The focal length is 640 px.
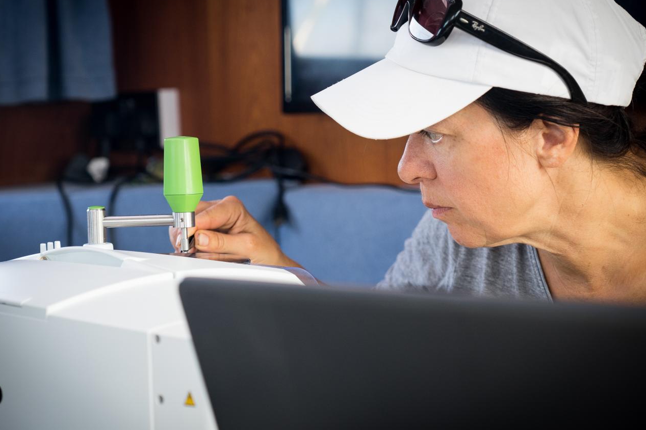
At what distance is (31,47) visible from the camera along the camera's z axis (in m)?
1.73

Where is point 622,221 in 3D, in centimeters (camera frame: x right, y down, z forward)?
(41, 1, 87)

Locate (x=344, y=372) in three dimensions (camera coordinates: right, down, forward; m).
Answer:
(0.01, 0.09, 0.36)

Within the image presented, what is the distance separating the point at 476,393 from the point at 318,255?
4.60 feet

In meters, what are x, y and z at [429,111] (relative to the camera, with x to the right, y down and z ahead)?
(0.12, -0.11, 0.70)

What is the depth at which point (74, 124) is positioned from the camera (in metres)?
2.01

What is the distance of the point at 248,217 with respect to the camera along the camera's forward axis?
1009 mm

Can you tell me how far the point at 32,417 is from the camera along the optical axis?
546 mm

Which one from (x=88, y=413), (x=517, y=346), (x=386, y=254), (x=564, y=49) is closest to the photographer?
(x=517, y=346)

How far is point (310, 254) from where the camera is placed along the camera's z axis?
5.69 feet

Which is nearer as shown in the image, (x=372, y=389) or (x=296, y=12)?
(x=372, y=389)

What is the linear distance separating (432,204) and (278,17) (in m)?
1.24

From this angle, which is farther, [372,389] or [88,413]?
[88,413]

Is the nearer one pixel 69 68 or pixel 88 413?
pixel 88 413

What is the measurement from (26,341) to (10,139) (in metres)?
1.49

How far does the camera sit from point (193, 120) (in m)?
2.05

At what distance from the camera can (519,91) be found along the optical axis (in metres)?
0.71

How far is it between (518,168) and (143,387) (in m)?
0.51

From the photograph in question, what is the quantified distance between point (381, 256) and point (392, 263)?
0.03 metres

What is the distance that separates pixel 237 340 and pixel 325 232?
1.33 meters

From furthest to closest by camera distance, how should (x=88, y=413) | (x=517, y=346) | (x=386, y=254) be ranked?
(x=386, y=254)
(x=88, y=413)
(x=517, y=346)

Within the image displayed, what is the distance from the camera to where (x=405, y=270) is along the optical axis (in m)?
1.15

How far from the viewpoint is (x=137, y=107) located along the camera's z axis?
204cm
